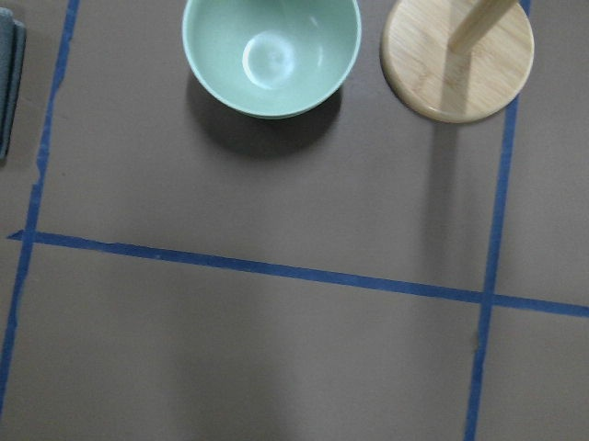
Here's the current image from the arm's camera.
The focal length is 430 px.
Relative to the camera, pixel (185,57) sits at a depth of 14.8in.
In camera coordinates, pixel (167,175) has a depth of 14.6in.
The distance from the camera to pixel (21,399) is 14.2in.
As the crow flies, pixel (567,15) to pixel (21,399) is 23.2in.
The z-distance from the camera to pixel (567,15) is 15.1in.
